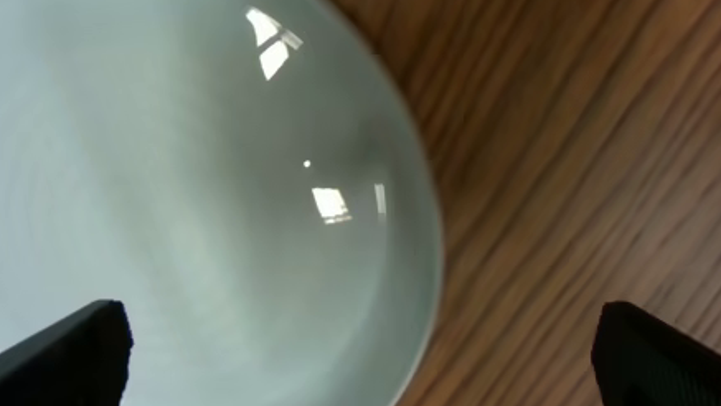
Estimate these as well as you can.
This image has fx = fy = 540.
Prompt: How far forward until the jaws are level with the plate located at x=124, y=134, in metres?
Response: 0.078 metres

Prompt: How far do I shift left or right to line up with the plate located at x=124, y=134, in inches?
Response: Left: 2.8 inches

